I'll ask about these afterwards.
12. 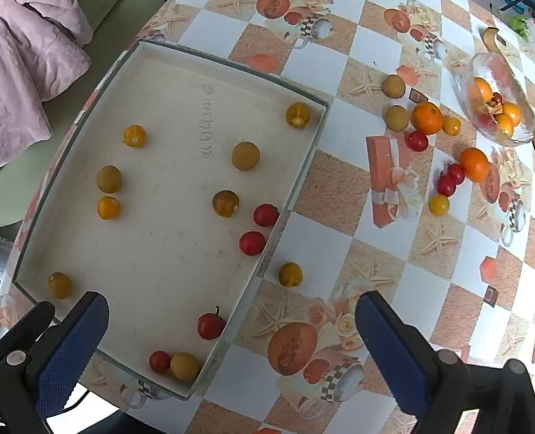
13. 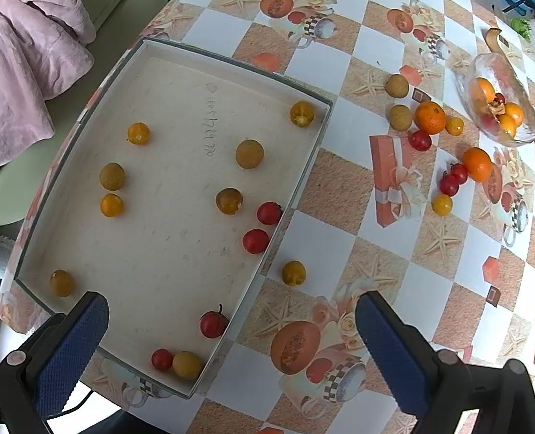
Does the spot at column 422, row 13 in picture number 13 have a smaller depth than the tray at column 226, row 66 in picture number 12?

no

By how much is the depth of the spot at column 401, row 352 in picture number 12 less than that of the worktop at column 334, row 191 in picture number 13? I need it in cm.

19.6 centimetres

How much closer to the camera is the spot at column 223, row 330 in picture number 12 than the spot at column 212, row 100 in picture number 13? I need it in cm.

4.2 centimetres

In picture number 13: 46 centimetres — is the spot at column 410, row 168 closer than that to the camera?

yes

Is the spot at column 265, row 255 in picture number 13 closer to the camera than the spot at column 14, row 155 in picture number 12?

yes

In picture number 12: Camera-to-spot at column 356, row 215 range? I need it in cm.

27.3 centimetres

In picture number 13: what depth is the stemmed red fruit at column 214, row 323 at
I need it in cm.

23.3 centimetres

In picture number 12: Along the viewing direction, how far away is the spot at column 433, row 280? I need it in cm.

26.6 centimetres

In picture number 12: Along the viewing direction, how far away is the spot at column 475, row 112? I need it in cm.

28.1 centimetres

